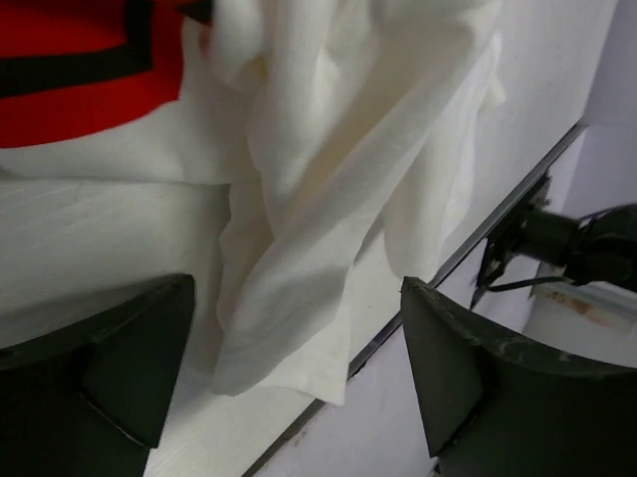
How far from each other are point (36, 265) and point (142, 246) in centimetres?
3.0

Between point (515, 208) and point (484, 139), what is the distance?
16.6 cm

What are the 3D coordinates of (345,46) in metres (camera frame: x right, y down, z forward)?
(0.005, -0.039, 0.082)

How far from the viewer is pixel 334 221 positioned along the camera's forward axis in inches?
4.64

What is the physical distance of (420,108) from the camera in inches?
3.40

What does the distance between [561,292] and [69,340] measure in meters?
0.851

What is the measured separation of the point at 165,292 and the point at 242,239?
0.038 m

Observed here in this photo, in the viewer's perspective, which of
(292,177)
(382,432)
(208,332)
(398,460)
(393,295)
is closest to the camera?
(292,177)

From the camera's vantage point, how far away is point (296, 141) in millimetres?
94

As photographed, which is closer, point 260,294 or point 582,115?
point 260,294

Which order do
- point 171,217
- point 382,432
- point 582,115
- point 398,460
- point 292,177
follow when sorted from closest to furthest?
point 292,177 < point 171,217 < point 382,432 < point 398,460 < point 582,115

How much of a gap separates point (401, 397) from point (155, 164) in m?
0.357

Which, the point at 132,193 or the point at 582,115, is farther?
the point at 582,115

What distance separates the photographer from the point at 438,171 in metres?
0.133

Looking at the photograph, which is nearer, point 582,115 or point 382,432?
point 382,432

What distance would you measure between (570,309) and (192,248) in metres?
0.822

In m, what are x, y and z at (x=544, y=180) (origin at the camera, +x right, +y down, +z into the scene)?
(0.296, -0.077, 0.530)

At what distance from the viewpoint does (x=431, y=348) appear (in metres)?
0.113

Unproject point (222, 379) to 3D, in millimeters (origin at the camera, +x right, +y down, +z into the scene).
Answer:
(-41, 60, 168)

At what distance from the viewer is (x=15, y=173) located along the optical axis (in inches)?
3.77

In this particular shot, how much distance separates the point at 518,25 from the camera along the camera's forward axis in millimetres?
306

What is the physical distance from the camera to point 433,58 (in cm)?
7.9

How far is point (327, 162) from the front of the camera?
102 millimetres
